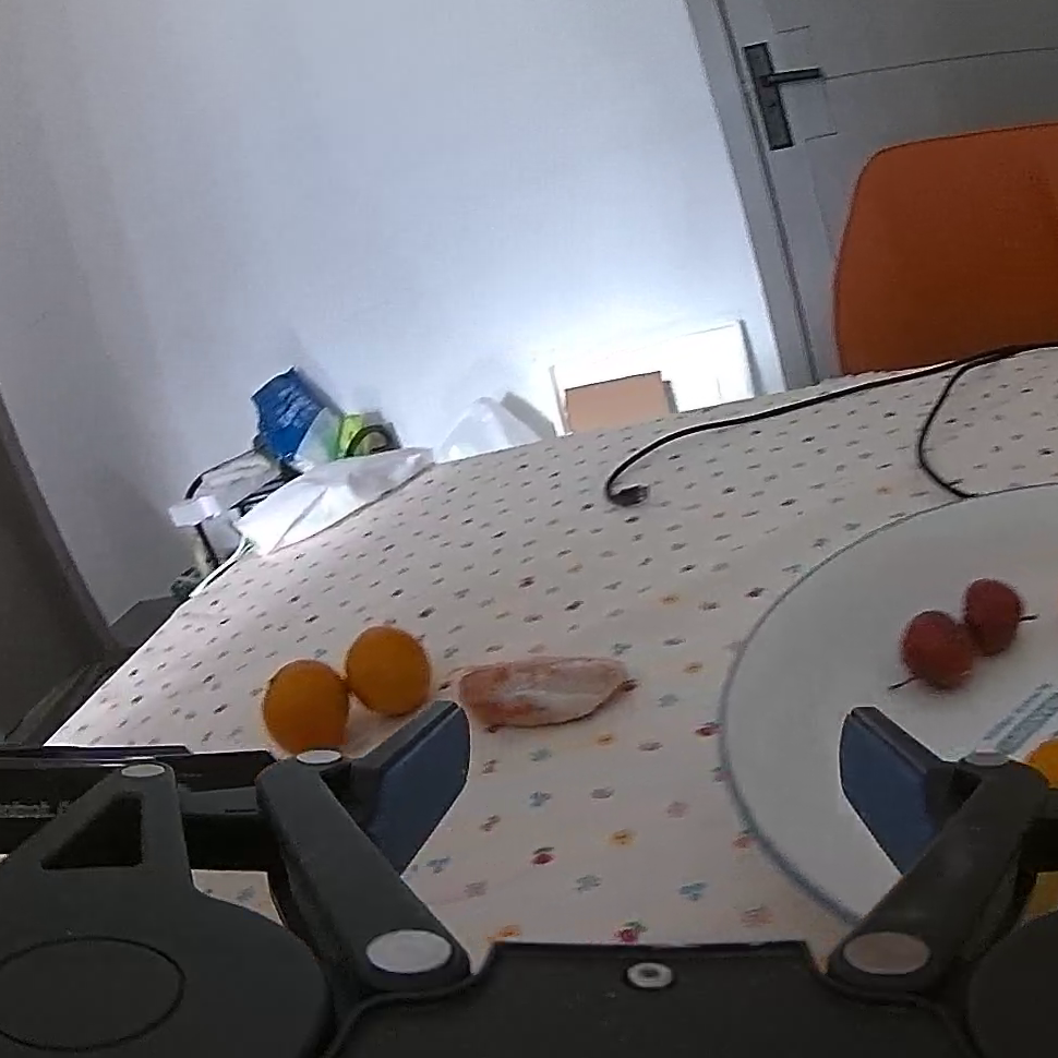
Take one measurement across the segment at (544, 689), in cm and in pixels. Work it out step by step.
Real size: about 2.6 cm
Edge pixels: (543, 656), (547, 726)
Size in pixels = sqrt((547 - 543)^2 + (726 - 656)^2) = 70 px
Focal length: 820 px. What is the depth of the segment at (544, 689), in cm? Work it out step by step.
Distance = focal length * real size / size in pixels = 820 * 2.6 / 70 = 30.5 cm
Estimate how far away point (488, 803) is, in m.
0.269
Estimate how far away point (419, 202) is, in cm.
175.9
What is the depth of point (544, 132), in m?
1.643
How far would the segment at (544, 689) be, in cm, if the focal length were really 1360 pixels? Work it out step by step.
Distance = focal length * real size / size in pixels = 1360 * 2.6 / 70 = 50.5 cm
